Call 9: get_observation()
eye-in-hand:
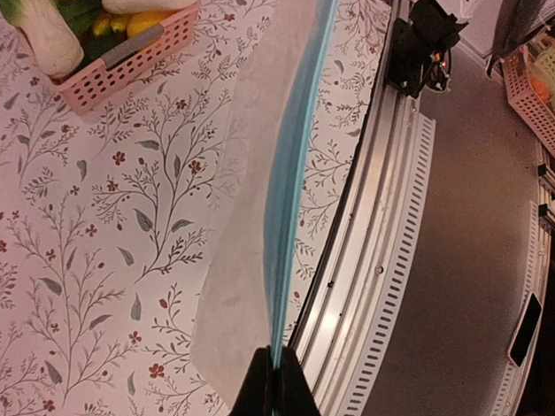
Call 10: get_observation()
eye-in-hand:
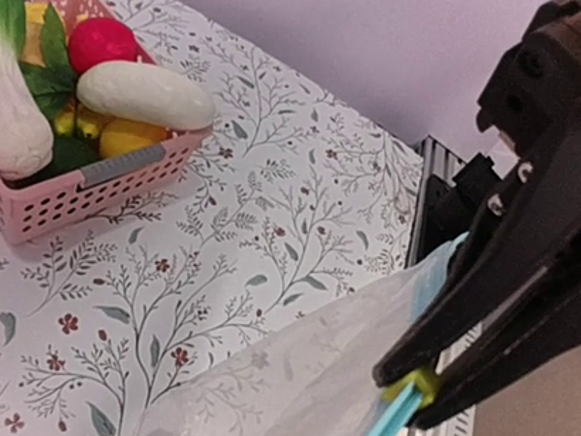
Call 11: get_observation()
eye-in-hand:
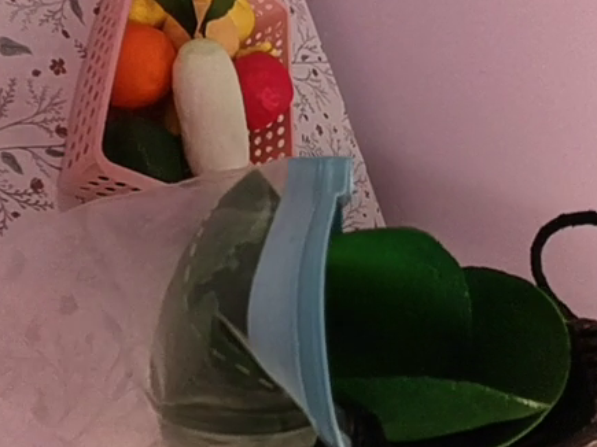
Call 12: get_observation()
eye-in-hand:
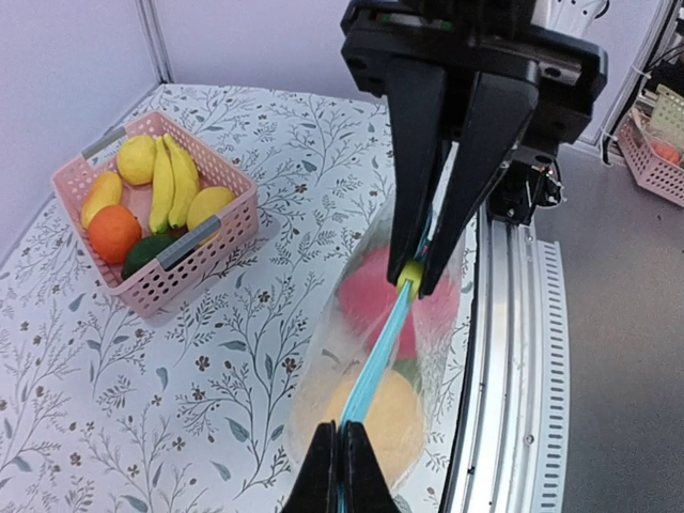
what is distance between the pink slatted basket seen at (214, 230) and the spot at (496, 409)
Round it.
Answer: 36 cm
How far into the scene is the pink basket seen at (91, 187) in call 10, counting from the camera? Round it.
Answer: 37 cm
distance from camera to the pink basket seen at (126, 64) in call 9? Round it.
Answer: 31 cm
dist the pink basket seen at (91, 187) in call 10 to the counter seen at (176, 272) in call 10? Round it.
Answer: 11 cm
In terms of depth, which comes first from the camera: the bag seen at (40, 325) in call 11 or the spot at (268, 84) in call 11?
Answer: The bag seen at (40, 325) in call 11
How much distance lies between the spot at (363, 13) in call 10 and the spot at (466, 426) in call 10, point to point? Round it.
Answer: 61 cm
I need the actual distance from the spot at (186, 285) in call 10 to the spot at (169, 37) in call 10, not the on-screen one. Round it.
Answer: 40 cm
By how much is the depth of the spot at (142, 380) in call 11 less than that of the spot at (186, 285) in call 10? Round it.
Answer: 11 cm
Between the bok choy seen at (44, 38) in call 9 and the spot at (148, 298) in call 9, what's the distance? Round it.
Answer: 31 cm
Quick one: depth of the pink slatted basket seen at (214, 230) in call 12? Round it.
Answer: 38 cm
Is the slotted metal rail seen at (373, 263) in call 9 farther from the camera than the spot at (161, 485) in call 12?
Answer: Yep
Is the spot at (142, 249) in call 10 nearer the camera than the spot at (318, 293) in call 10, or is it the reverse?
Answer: The spot at (142, 249) in call 10
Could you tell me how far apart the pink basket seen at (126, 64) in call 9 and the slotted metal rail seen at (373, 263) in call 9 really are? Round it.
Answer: 41 cm
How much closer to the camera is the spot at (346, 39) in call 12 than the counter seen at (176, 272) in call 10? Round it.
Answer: 31 cm
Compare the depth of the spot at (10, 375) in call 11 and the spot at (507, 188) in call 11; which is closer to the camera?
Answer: The spot at (10, 375) in call 11
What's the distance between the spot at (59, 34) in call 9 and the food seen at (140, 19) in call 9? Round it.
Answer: 12 cm
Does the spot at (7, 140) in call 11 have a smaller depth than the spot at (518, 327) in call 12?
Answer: Yep
